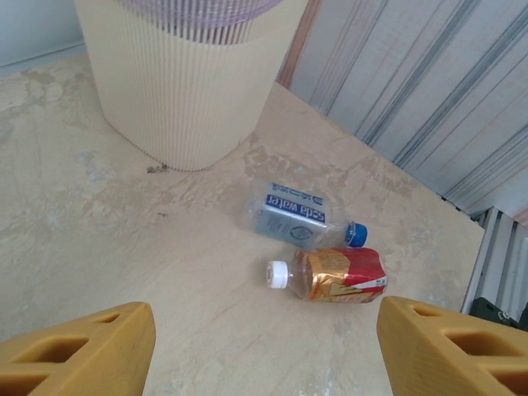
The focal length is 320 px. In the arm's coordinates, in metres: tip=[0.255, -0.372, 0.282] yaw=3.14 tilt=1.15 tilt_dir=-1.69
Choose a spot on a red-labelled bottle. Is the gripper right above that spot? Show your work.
Red-labelled bottle: pixel (338, 276)
Spot straight below the gripper: below the image
Error right in the image ~ 0.139 m
Error up in the image ~ 0.119 m
Image right, in the arm's axes = (cos(yaw), sin(yaw)) = (cos(3.14), sin(3.14)) = (-1.000, 0.002)
Image up, in the arm's axes = (-sin(yaw), cos(yaw)) = (-0.002, -1.000)
Move = error right * image right + error up * image up = 0.139 * (-1.000, 0.002) + 0.119 * (-0.002, -1.000) = (-0.139, -0.119) m
Goal = tip + move = (0.255, -0.372) + (-0.139, -0.119) = (0.116, -0.491) m
Distance to move = sqrt((-0.139)**2 + (-0.119)**2) = 0.183 m
Lined up (within 0.02 m)? 0.183 >= 0.02, so no
